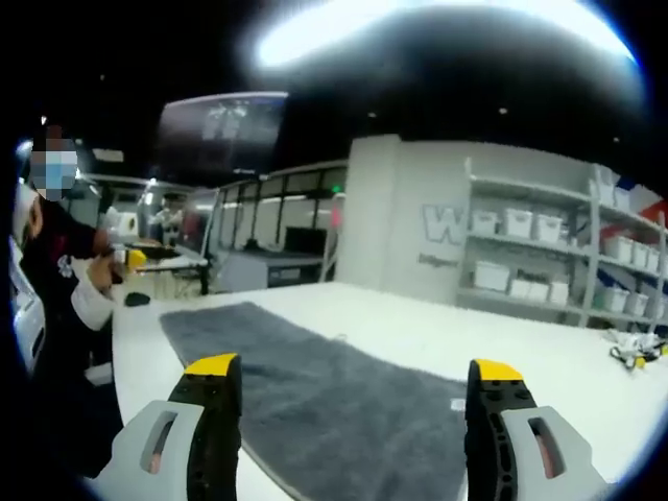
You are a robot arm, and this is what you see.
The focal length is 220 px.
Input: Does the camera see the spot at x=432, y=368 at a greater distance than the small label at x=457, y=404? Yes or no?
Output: Yes.
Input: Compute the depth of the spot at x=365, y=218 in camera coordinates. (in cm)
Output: 322.5 cm, roughly.
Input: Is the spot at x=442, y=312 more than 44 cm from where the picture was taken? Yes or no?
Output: Yes.
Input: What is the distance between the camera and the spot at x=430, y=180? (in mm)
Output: I'd say 2900 mm.
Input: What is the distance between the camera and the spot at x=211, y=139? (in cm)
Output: Looks like 61.6 cm.
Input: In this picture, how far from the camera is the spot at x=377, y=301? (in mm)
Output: 1004 mm.
